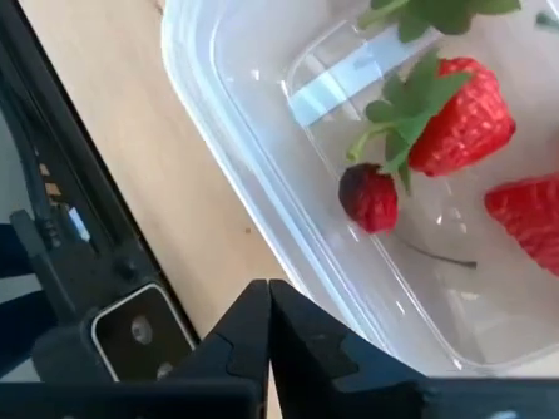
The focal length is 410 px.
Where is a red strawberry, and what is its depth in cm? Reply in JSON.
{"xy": [558, 211], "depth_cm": 12.8}
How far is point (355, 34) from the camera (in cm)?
14.5
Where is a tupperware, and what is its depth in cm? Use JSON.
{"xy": [277, 67], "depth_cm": 15.4}
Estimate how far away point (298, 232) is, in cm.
15.9
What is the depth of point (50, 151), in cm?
17.9
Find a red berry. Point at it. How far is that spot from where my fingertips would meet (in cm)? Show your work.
Where the fingertips would meet: at (274, 297), depth ≈ 10.9 cm
Red berry: at (469, 131), depth ≈ 12.8 cm
Forward = object depth - fingertip depth = 12.8 - 10.9 = 1.9 cm
Right of the fingertips ≈ 6.4 cm
Down from the fingertips ≈ -4.9 cm
Straight-line distance = √(forward² + right² + down²) = √(1.9² + 6.4² + (-4.9)²) = 8.3 cm
